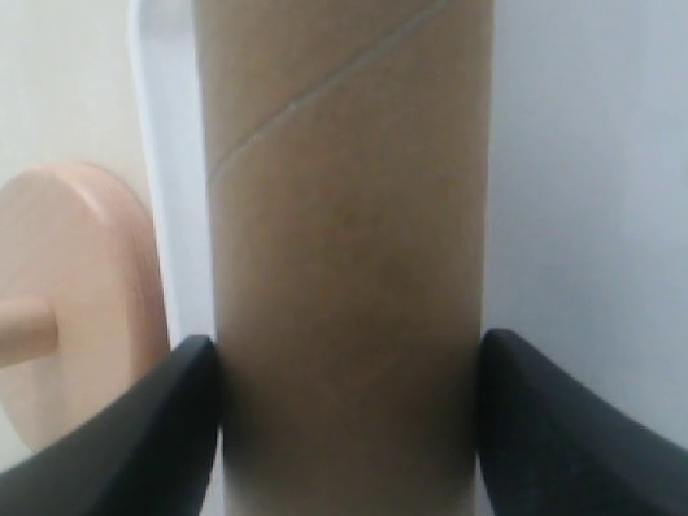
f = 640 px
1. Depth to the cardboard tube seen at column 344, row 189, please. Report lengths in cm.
9.1 centimetres
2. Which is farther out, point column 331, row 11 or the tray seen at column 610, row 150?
the tray seen at column 610, row 150
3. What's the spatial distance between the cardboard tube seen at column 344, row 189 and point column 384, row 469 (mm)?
44 millimetres
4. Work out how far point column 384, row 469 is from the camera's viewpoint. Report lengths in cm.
10.1 centimetres
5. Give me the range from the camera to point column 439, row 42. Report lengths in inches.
3.5 inches
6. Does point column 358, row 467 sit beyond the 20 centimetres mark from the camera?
no
